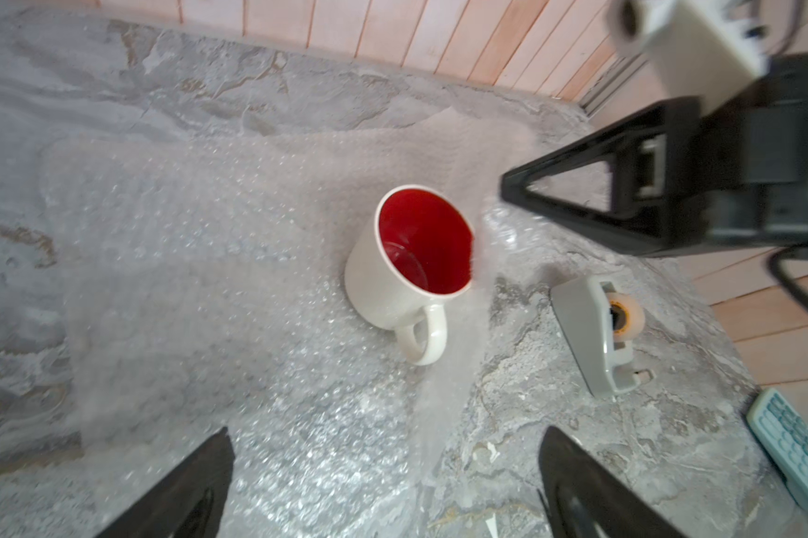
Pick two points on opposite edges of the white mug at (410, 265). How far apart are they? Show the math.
True span ~ 11.2 cm
Endpoints: (385, 330), (440, 193)
Span in the image = sqrt((440 - 385)**2 + (330 - 193)**2) = 148 px
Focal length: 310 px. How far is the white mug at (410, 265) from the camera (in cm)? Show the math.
Depth = focal length * true span / span in the image = 310 * 11.2 / 148 = 23.5 cm
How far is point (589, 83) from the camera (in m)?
0.634
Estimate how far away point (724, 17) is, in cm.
14.0
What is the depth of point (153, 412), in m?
0.183
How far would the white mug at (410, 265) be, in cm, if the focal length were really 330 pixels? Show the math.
Depth = focal length * true span / span in the image = 330 * 11.2 / 148 = 25.0 cm
